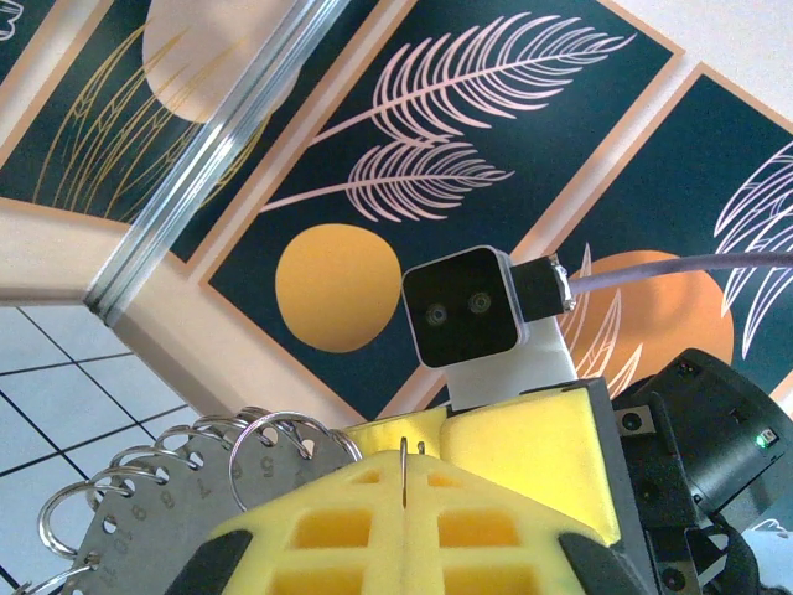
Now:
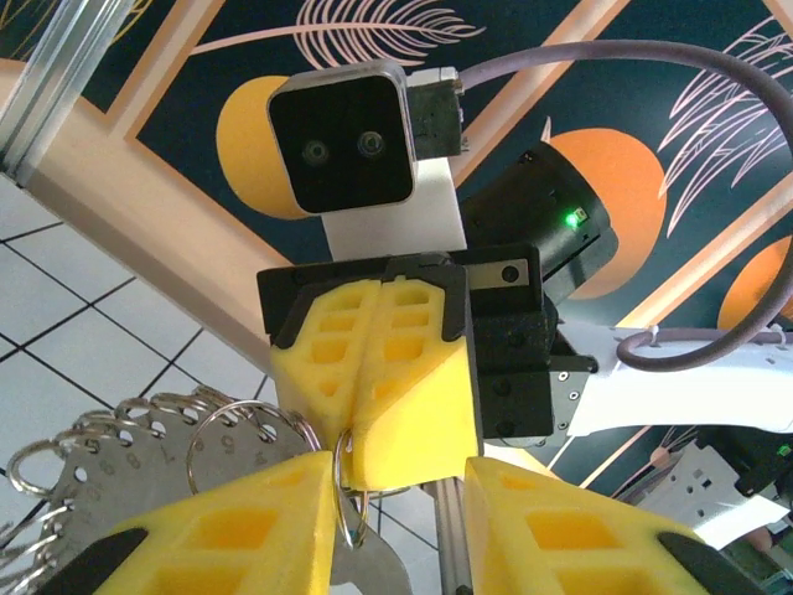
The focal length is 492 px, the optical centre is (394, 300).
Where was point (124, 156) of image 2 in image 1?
[196, 299]
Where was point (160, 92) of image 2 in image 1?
[232, 243]
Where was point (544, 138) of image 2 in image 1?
[585, 263]
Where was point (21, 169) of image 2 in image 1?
[111, 312]
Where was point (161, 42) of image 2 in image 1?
[237, 204]
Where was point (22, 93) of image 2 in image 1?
[123, 250]
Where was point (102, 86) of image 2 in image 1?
[186, 241]
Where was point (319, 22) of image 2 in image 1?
[367, 179]
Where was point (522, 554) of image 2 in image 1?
on the gripper
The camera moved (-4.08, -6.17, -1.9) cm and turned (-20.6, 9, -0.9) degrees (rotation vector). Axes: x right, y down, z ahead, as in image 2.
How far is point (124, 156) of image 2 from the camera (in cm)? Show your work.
Match in image 1: (196, 299)
Lens distortion: small
Corrected for the turn = (196, 299) rotated by (20.6, -9, 0.9) degrees = (81, 101)
Shift in y = 101 - 156 = -55 px
Pixels from centre = 101 - 300 = -199 px
Depth = (focal length * move down - pixels from centre * move ahead) / shift = (492 * (-6.17) - (-199) * (-1.9)) / (-55) = (-3035.64 - 378.1) / (-55) = -3413.74 / (-55) = 62.1 cm
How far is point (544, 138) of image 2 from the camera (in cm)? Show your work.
Match in image 1: (585, 263)
Lens distortion: small
Corrected for the turn = (585, 263) rotated by (20.6, -9, 0.9) degrees = (515, 81)
Shift in y = 81 - 138 = -57 px
Pixels from centre = 81 - 300 = -219 px
Depth = (focal length * move down - pixels from centre * move ahead) / shift = (492 * (-6.17) - (-219) * (-1.9)) / (-57) = (-3035.64 - 416.1) / (-57) = -3451.74 / (-57) = 60.6 cm
